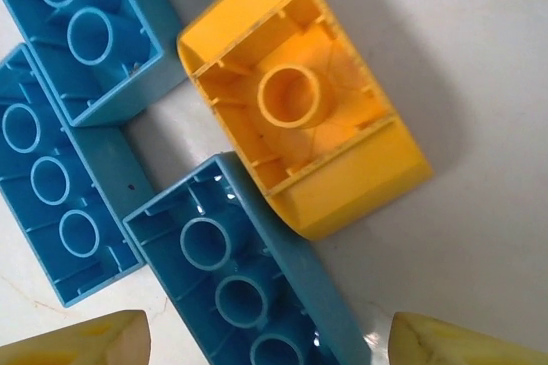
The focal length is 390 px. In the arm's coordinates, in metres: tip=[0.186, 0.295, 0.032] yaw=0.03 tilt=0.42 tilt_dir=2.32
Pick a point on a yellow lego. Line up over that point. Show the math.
Yellow lego: at (322, 142)
Spot straight below the gripper: (269, 330)
Gap right in the image ~ 0.010 m
Gap up in the image ~ 0.045 m
Image right, in the arm's axes = (cos(yaw), sin(yaw)) = (cos(0.03), sin(0.03)) = (1.000, 0.030)
Image up, in the arm's axes = (-sin(yaw), cos(yaw)) = (-0.030, 1.000)
Move = gap right * image right + gap up * image up = 0.010 * (1.000, 0.030) + 0.045 * (-0.030, 1.000) = (0.009, 0.045) m
New position = tip + move = (0.186, 0.295) + (0.009, 0.045) = (0.195, 0.340) m
Length of the move = sqrt(0.009**2 + 0.045**2) = 0.046 m
Already lined up (within 0.02 m)? 0.046 >= 0.02, so no
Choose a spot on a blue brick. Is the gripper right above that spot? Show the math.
Blue brick: at (251, 290)
Spot straight below the gripper: (269, 330)
Gap right in the image ~ -0.006 m
Gap up in the image ~ 0.007 m
Image right, in the arm's axes = (cos(yaw), sin(yaw)) = (cos(0.03), sin(0.03)) = (1.000, 0.030)
Image up, in the arm's axes = (-sin(yaw), cos(yaw)) = (-0.030, 1.000)
Move = gap right * image right + gap up * image up = -0.006 * (1.000, 0.030) + 0.007 * (-0.030, 1.000) = (-0.006, 0.007) m
New position = tip + move = (0.186, 0.295) + (-0.006, 0.007) = (0.180, 0.302) m
Length of the move = sqrt((-0.006)**2 + 0.007**2) = 0.009 m
Lined up (within 0.02 m)? 0.009 < 0.02, so yes
